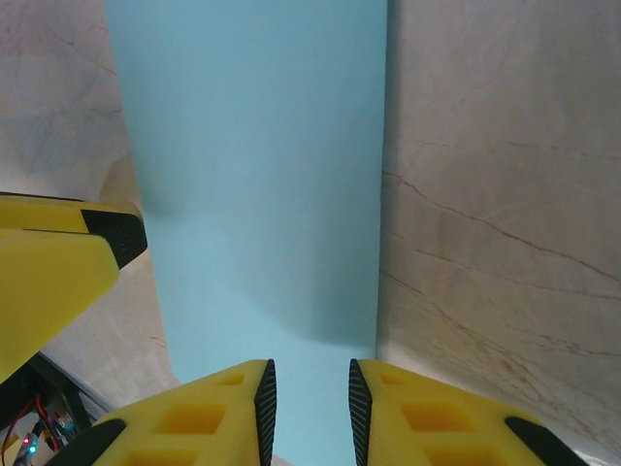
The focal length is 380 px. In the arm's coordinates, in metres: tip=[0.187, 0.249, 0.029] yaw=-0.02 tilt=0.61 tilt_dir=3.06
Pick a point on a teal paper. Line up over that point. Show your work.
Teal paper: at (253, 99)
Spot straight below the gripper: (351, 335)
Error right in the image ≈ -0.029 m
Error up in the image ≈ 0.062 m
Image right, in the arm's axes = (cos(yaw), sin(yaw)) = (cos(-0.02), sin(-0.02)) = (1.000, -0.020)
Image up, in the arm's axes = (-sin(yaw), cos(yaw)) = (0.020, 1.000)
Move = error right · image right + error up · image up = -0.029 · (1.000, -0.020) + 0.062 · (0.020, 1.000) = (-0.028, 0.063) m
Goal = tip + move = (0.187, 0.249) + (-0.028, 0.063) = (0.159, 0.312) m
Length of the move = √((-0.028)² + 0.063²) = 0.069 m
Lined up before the move (within 0.02 m)? 0.069 ≥ 0.02, so no
